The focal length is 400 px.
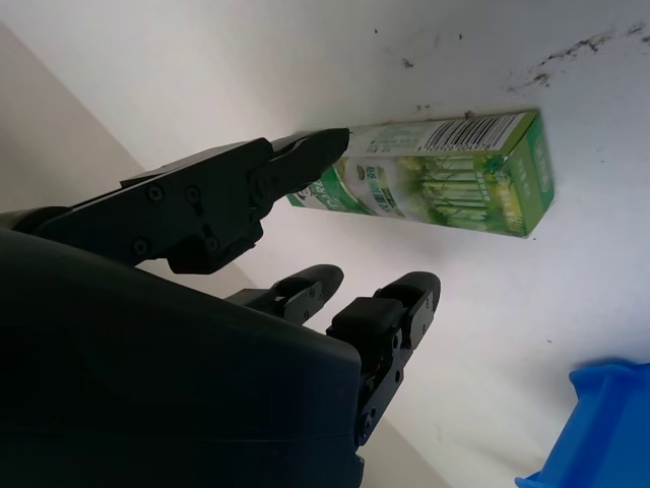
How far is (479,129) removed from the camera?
134mm

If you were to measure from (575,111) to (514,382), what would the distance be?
0.717 ft

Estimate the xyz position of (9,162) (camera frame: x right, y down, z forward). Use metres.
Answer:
(-0.414, -0.106, 0.506)

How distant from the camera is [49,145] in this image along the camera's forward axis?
1.664ft

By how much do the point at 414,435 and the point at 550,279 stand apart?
57.8 cm

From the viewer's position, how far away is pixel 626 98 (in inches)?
4.35

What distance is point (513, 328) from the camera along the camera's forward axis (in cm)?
23.1

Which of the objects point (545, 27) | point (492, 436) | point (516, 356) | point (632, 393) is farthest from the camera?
point (492, 436)

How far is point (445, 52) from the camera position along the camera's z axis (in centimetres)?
13.5

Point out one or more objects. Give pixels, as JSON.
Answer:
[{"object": "carton", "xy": [447, 187]}]

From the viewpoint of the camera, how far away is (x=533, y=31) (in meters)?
0.11

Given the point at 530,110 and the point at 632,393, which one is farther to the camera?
the point at 632,393

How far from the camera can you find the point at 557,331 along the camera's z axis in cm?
20.5

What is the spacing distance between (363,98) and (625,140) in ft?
0.33

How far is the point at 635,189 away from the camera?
0.416ft

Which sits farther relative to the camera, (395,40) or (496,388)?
(496,388)

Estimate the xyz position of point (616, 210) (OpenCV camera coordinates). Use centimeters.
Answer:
(9.7, -1.2, 13.6)

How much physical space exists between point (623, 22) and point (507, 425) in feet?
1.12
